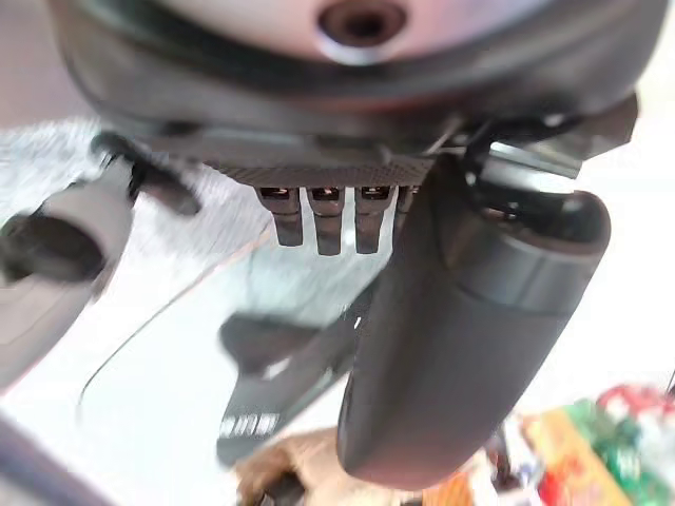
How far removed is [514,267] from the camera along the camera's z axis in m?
0.058

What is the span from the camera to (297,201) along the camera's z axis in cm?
12.8

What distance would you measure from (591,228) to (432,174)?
0.031m

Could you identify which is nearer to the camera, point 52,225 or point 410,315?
point 410,315

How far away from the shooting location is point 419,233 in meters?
0.071

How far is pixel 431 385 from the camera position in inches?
3.00

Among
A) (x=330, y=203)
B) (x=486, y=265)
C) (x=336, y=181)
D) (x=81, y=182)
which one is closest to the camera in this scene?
(x=486, y=265)

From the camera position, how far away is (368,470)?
4.31 inches

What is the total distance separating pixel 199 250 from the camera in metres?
0.717

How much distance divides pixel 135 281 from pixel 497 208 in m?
0.891

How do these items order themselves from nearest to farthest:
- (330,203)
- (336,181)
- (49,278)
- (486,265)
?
(486,265)
(336,181)
(330,203)
(49,278)

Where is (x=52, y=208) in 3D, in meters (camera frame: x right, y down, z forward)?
(-0.306, -0.060, 0.317)

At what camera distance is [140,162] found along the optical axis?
0.551m

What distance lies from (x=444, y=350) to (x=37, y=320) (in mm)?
325

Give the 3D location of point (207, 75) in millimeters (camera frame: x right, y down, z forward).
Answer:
(-23, -30, 49)

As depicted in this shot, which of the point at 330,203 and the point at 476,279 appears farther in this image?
the point at 330,203

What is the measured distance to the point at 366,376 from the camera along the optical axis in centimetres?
9.2

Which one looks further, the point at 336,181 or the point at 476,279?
the point at 336,181

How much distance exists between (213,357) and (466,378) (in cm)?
91.0

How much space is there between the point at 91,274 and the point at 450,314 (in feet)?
1.198

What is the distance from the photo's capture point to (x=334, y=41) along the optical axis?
4.6 cm

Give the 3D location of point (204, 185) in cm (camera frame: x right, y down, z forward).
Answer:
(-30.7, -16.8, 64.6)
